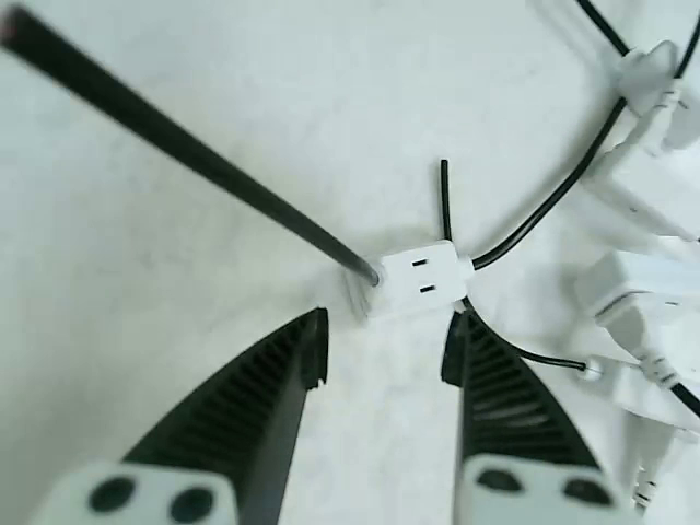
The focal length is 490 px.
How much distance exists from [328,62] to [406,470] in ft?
0.642

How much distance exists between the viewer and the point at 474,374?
10.5cm

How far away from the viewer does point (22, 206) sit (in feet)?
0.706

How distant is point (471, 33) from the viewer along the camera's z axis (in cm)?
26.2

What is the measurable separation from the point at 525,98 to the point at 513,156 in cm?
3.4

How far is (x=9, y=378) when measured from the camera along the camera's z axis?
0.200m

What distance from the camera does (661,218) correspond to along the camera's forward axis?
8.86 inches

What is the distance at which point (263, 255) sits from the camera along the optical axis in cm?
22.3

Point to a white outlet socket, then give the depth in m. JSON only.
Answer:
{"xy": [421, 280], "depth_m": 0.210}

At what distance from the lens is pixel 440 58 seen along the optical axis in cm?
25.6

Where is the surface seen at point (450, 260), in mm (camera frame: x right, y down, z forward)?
(39, -1, 213)

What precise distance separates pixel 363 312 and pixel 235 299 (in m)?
0.057

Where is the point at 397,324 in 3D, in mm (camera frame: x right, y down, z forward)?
(17, 28, 223)

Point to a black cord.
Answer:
(186,148)

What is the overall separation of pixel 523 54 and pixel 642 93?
62 millimetres

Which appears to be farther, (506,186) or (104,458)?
(506,186)

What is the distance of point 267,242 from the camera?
22.4 cm

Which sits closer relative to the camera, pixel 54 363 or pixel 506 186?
pixel 54 363
